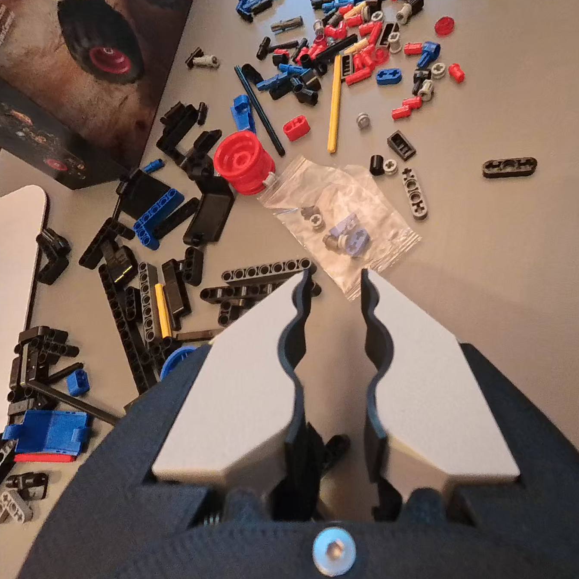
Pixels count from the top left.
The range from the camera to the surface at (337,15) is 24 centimetres.
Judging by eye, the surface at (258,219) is 22 centimetres from the camera.
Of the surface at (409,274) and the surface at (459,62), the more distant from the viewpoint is the surface at (459,62).
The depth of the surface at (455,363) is 8 centimetres.
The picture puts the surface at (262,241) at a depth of 21 centimetres.
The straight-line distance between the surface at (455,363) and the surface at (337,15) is 25 centimetres.
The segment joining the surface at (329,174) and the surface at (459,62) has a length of 10 centimetres.
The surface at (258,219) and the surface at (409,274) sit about 10 centimetres from each other.
